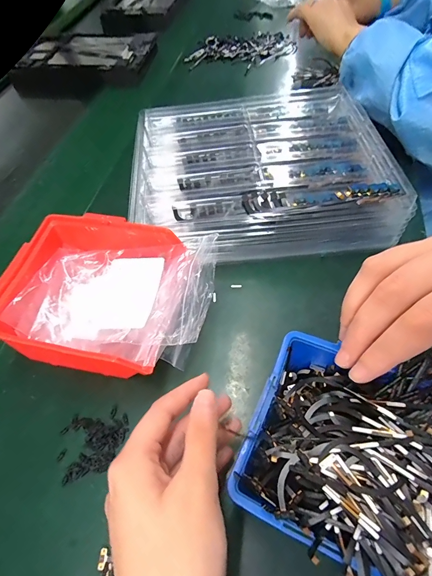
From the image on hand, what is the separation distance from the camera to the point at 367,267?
0.544 feet

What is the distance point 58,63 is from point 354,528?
2.430 ft

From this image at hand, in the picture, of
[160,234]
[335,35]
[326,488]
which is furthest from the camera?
[335,35]

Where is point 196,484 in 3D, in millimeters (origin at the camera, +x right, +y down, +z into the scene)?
(-9, 90, 140)

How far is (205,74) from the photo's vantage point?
57.9 centimetres

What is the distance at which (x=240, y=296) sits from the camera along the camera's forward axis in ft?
1.05

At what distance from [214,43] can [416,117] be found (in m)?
0.42

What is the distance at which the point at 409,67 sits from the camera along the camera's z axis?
0.37m

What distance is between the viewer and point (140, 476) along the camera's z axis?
0.473ft

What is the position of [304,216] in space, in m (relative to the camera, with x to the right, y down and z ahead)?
(0.088, -0.070, 0.316)

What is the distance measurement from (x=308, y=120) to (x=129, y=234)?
266mm

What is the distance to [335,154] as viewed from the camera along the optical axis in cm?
35.8

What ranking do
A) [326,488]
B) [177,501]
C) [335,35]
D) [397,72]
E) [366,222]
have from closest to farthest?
[177,501] < [326,488] < [366,222] < [397,72] < [335,35]

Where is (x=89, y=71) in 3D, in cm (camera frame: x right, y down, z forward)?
(-22.1, -37.7, 57.6)

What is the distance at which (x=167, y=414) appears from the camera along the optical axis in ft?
0.59

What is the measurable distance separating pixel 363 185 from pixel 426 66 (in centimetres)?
16.6

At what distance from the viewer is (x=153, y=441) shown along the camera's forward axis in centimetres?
16.4

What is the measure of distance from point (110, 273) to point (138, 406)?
11.9 centimetres

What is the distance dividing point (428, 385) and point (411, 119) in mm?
319

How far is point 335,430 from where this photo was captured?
0.19m

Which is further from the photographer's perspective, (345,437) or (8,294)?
(8,294)

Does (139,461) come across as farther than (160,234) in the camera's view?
No

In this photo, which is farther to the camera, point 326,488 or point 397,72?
point 397,72
